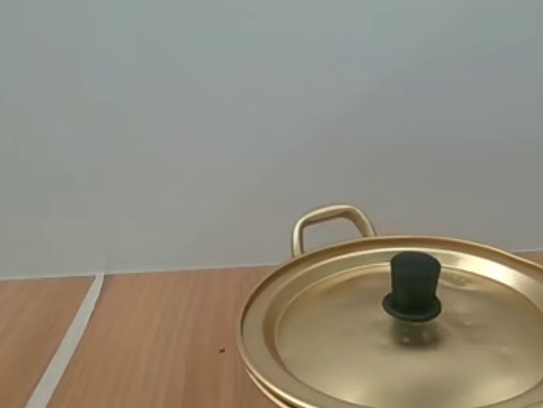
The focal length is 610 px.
Where, right or left, would the knob be in a top-bottom flipped copy of the picture?
Answer: right
For a person standing where the camera is and facing the same way, which hand, left or right, is farther from the knob?
Answer: left
